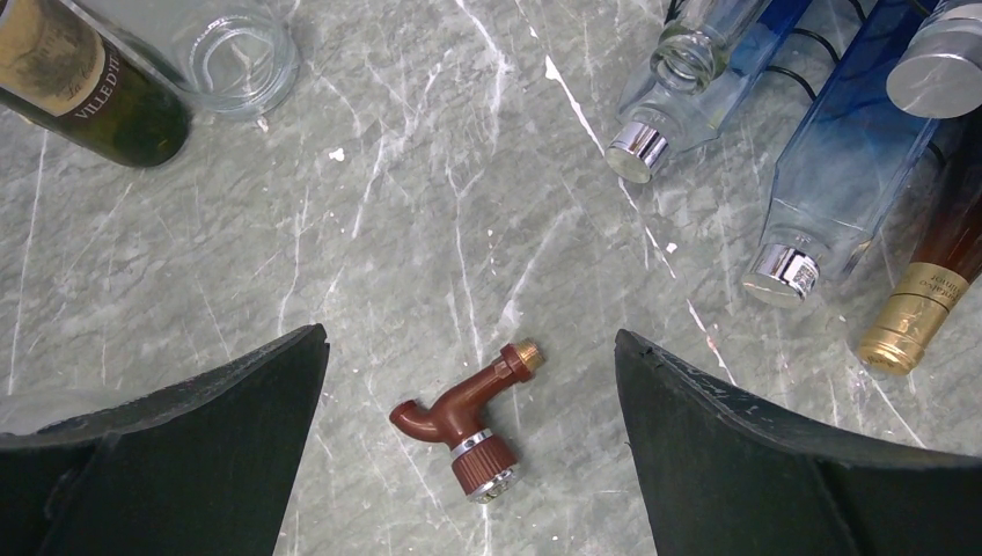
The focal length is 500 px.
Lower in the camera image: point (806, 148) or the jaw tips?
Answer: The jaw tips are lower in the camera image.
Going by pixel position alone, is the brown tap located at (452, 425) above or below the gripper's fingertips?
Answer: In the photo, the brown tap located at (452, 425) is below the gripper's fingertips.
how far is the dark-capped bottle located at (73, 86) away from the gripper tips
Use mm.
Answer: Estimated at 332 mm.
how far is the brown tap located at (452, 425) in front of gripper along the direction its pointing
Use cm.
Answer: Approx. 4.8 cm.
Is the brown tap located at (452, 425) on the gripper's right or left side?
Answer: Hmm, left.
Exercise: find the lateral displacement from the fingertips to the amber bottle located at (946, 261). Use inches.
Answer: Maybe 10.5 in right.
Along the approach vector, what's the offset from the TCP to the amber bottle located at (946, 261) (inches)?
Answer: 4.3 in ahead.
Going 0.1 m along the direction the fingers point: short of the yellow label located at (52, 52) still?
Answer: yes
